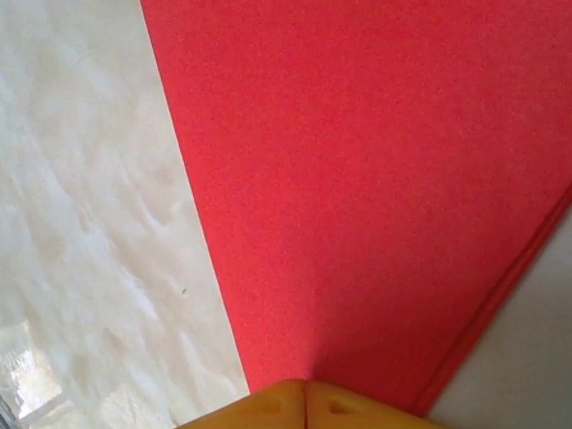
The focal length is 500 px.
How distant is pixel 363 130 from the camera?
2.92 inches

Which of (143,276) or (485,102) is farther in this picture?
(143,276)

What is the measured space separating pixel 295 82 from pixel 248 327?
49 mm

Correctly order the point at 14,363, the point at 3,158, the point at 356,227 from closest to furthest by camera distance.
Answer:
the point at 356,227, the point at 3,158, the point at 14,363

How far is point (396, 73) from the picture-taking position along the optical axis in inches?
2.70

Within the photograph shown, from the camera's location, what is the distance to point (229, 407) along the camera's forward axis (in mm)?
80

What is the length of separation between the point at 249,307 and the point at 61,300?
0.291 ft

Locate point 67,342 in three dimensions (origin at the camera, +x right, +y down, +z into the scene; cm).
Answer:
(-7.1, 4.2, 16.5)

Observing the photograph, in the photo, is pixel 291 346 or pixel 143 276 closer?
pixel 291 346

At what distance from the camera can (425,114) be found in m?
0.067

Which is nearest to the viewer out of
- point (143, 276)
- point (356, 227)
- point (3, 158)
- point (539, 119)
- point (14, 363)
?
point (539, 119)

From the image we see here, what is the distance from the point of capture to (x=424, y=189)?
0.069 metres

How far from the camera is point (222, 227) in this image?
0.332 ft

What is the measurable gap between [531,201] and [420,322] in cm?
2.4

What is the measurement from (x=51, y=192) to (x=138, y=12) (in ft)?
0.224

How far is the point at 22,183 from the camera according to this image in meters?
0.163

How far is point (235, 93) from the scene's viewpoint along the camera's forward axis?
91 mm

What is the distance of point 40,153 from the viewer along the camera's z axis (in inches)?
5.94

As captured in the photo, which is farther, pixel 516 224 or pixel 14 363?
pixel 14 363

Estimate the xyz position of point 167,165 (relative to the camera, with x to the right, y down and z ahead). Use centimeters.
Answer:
(-2.6, -1.1, 11.0)

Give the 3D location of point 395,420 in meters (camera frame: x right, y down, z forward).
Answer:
(0.016, 0.031, 0.074)
